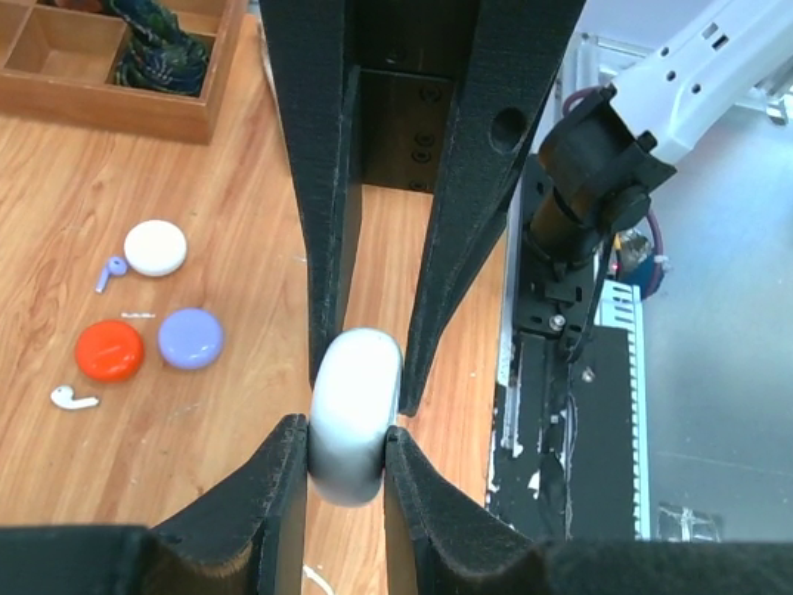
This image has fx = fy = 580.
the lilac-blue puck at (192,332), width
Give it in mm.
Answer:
48 millimetres
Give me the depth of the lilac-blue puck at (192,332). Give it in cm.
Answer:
44.1 centimetres
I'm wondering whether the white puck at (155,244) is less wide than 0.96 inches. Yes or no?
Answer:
no
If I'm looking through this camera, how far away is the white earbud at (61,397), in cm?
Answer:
42.0 centimetres
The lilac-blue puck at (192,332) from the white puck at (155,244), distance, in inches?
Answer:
3.4 inches
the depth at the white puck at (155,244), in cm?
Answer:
46.7 centimetres
